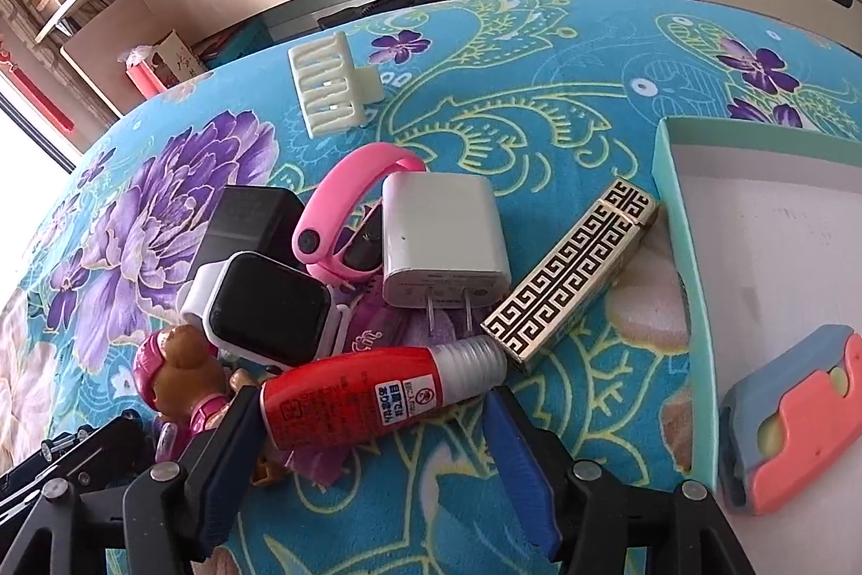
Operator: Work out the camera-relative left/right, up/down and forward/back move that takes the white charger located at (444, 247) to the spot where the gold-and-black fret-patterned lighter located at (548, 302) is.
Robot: Right by 3.2cm, down by 1.8cm, back by 0.9cm.
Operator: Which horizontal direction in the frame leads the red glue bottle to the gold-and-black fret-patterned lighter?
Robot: Right.
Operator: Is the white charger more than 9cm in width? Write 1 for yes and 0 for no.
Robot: 0
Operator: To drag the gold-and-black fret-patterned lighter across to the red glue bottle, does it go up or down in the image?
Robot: Down.
